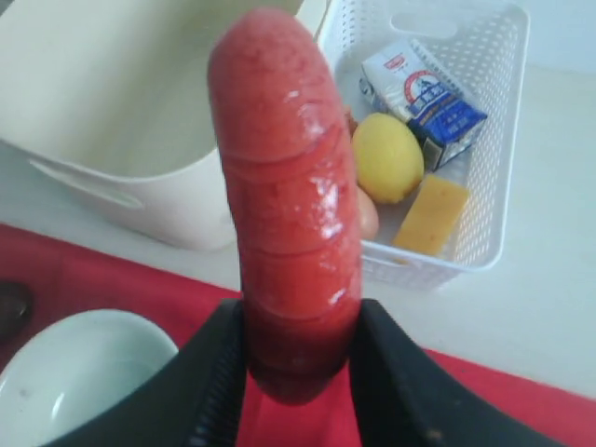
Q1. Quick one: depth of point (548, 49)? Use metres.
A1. Close to 0.410 m.

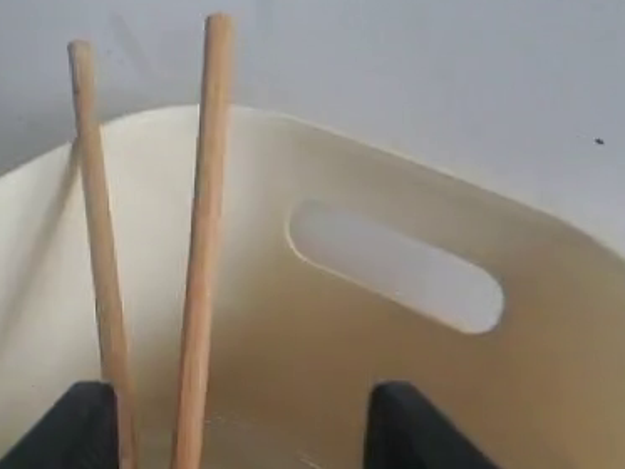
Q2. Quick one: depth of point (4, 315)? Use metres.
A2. Close to 0.240 m.

